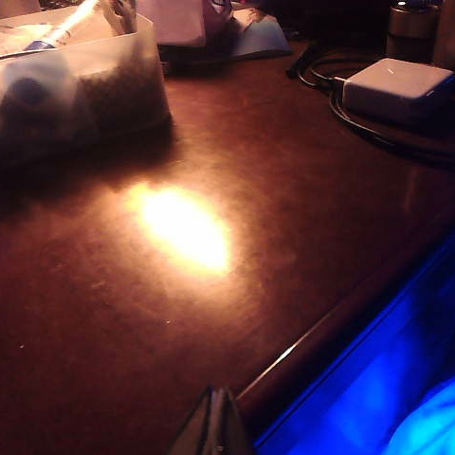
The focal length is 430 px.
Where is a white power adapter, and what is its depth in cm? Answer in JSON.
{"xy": [396, 90], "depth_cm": 38.9}
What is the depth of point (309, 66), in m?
0.520
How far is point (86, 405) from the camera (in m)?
0.197
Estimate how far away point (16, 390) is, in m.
0.205
